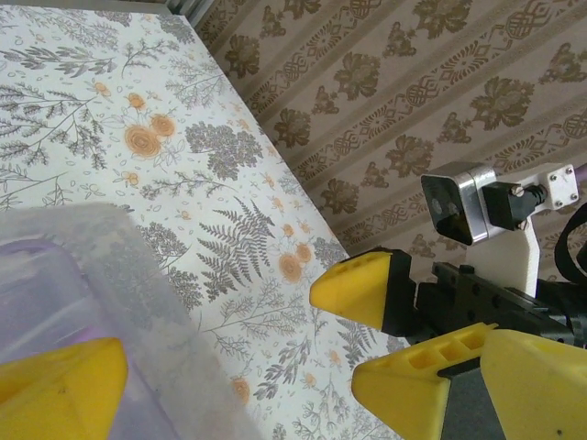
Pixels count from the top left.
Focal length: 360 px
What's the camera-distance offset of point (321, 54) beyond point (74, 280)? -> About 23.5 cm.
Where along the depth axis is point (508, 233), counting from the camera? -> About 19.1 cm.
the camera and point (406, 59) less than 30 cm apart? True or false? -> False.
For this photo, is point (515, 421) or point (57, 29) closer to the camera? -> Point (515, 421).
